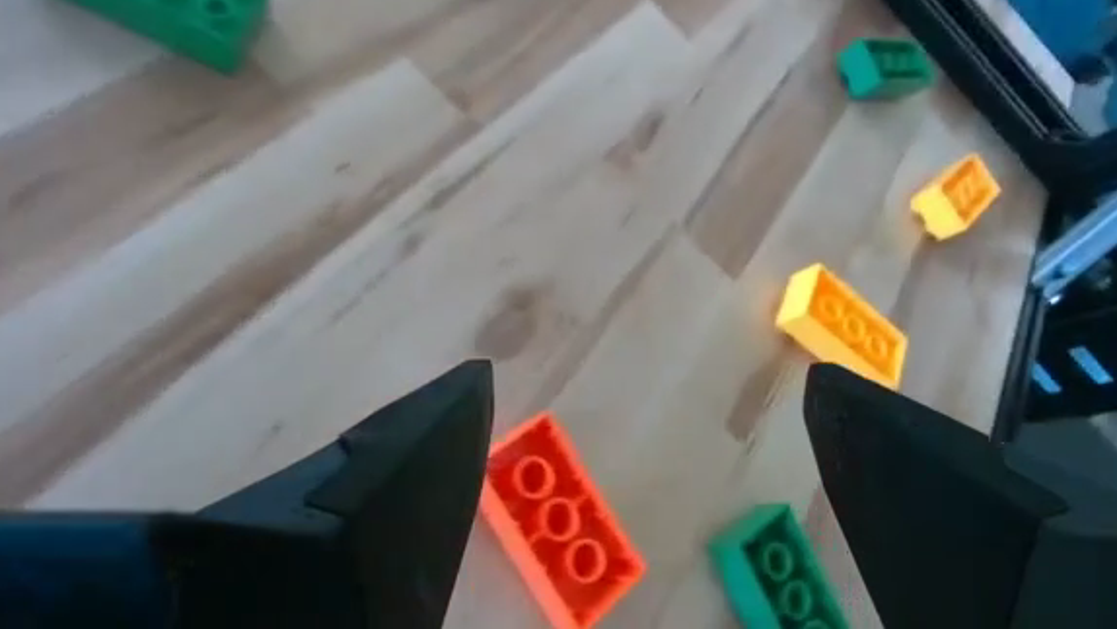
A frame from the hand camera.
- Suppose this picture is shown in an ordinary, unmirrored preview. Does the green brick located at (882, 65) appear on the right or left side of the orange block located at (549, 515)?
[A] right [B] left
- A
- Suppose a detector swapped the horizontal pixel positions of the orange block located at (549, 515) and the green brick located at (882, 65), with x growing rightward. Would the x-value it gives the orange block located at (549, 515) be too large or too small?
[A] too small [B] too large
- B
